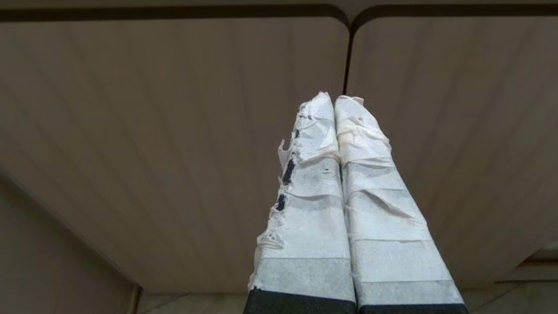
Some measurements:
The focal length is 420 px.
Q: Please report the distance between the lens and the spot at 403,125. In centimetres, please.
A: The depth is 44.5 centimetres.
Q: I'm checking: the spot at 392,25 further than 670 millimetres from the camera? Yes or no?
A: no
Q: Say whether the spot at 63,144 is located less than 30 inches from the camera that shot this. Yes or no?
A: yes
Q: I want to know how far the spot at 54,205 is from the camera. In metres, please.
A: 0.628 metres, roughly.
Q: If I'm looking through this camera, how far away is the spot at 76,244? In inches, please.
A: It's 31.5 inches away.
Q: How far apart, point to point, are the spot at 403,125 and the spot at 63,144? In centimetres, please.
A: ~37.7 centimetres
